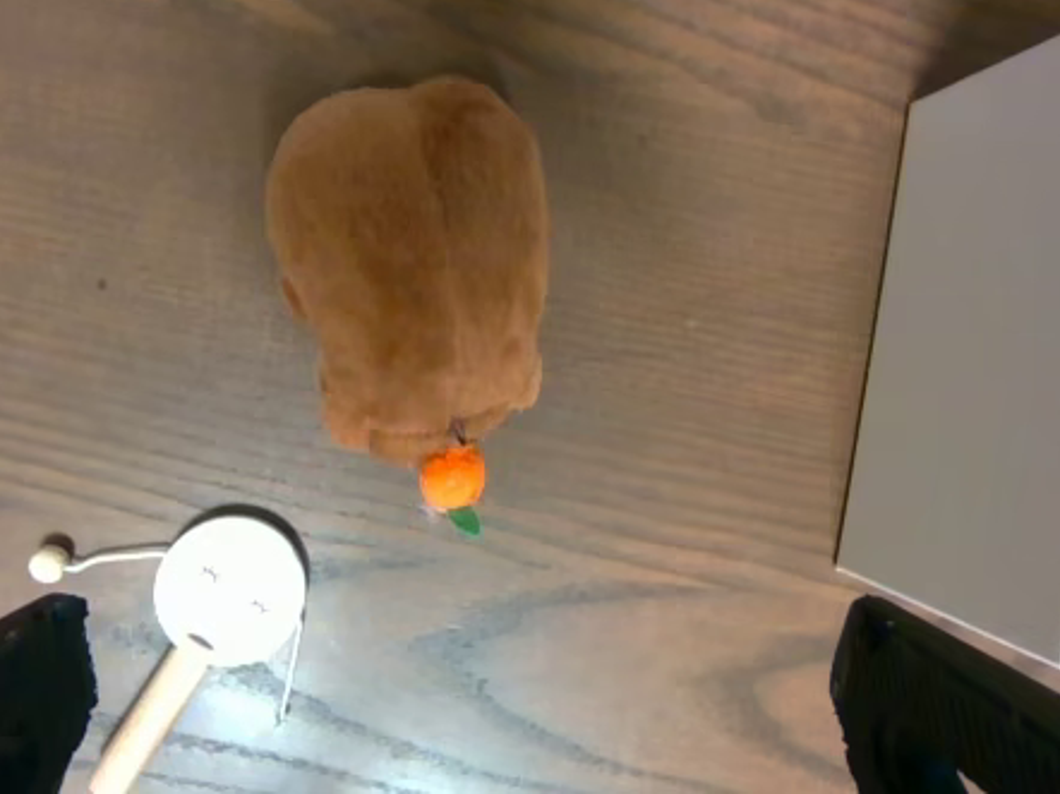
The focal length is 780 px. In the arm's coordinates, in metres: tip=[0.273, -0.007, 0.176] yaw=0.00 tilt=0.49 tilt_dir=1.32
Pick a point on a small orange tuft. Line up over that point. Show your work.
Small orange tuft: pixel (454, 471)
Where the gripper would land: (377, 466)
Offset right in the image ~ 0.021 m
Offset up in the image ~ 0.005 m
Image right, in the arm's axes = (cos(yaw), sin(yaw)) = (cos(0.00), sin(0.00)) = (1.000, 0.000)
Image up, in the arm's axes = (-sin(yaw), cos(yaw)) = (0.000, 1.000)
Move = offset right * image right + offset up * image up = 0.021 * (1.000, 0.000) + 0.005 * (0.000, 1.000) = (0.021, 0.005) m
Goal = tip + move = (0.273, -0.007) + (0.021, 0.005) = (0.294, -0.002) m
Distance to move = sqrt(0.021**2 + 0.005**2) = 0.022 m
Lined up before the move (within 0.02 m)? 0.022 >= 0.02, so no
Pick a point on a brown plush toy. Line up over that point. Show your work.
Brown plush toy: pixel (406, 197)
Where the gripper would land: (377, 466)
Offset right in the image ~ 0.003 m
Offset up in the image ~ 0.078 m
Image right, in the arm's axes = (cos(yaw), sin(yaw)) = (cos(0.00), sin(0.00)) = (1.000, 0.000)
Image up, in the arm's axes = (-sin(yaw), cos(yaw)) = (0.000, 1.000)
Move = offset right * image right + offset up * image up = 0.003 * (1.000, 0.000) + 0.078 * (0.000, 1.000) = (0.003, 0.078) m
Goal = tip + move = (0.273, -0.007) + (0.003, 0.078) = (0.276, 0.071) m
Distance to move = sqrt(0.003**2 + 0.078**2) = 0.078 m
Lined up before the move (within 0.02 m)? 0.078 >= 0.02, so no
